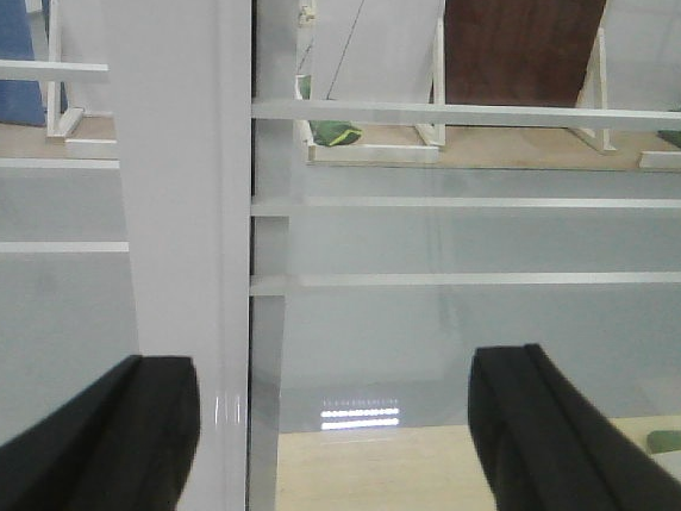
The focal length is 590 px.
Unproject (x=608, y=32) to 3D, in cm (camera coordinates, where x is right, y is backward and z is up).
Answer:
(16.6, -36.5, 13.8)

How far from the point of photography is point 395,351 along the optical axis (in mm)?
495

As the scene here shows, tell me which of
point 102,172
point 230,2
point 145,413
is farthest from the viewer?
point 102,172

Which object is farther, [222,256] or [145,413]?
[222,256]

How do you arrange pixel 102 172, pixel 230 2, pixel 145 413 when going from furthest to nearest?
1. pixel 102 172
2. pixel 230 2
3. pixel 145 413

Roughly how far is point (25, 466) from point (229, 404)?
396 millimetres

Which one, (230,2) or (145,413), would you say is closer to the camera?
(145,413)

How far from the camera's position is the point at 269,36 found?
0.344 m

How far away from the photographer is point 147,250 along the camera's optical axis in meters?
0.383

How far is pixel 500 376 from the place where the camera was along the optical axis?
0.102 m

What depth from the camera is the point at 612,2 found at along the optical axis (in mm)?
356

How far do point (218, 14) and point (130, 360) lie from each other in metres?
0.254

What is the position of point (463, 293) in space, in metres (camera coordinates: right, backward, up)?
(0.096, -0.460, -0.030)

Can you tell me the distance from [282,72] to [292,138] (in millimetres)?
41

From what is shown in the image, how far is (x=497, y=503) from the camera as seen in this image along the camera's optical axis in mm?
106

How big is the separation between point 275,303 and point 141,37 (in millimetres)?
210

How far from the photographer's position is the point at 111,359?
0.465 m

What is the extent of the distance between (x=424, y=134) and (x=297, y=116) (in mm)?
84

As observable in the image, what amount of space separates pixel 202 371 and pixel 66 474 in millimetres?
371

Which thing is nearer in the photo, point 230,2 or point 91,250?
point 230,2

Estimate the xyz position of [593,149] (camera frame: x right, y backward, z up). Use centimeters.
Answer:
(17.2, -40.2, 7.2)

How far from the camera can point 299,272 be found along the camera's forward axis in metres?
0.431

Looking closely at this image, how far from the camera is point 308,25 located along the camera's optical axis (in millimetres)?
342
